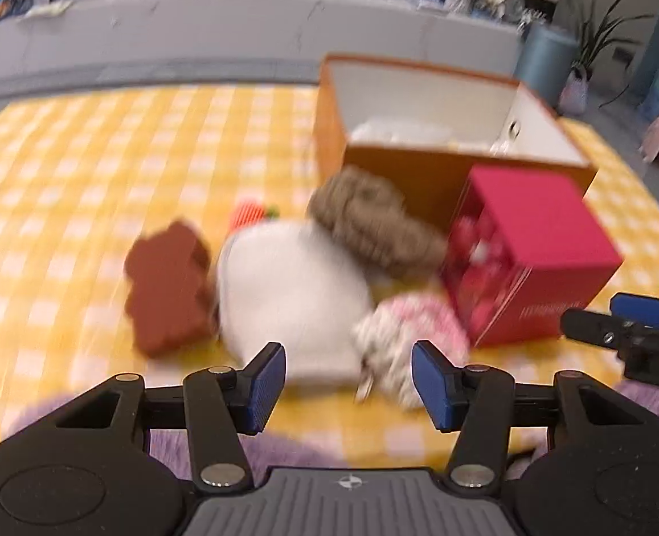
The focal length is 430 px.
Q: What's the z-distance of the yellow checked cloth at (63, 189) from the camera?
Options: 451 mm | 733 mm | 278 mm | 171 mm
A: 451 mm
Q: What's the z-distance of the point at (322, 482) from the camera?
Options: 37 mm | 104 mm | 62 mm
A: 62 mm
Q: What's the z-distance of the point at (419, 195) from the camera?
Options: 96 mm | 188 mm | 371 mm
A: 371 mm
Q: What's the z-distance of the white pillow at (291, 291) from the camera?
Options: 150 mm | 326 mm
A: 326 mm
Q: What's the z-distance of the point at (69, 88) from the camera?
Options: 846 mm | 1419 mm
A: 1419 mm
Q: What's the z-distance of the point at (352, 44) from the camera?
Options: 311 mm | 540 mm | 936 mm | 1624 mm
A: 1624 mm
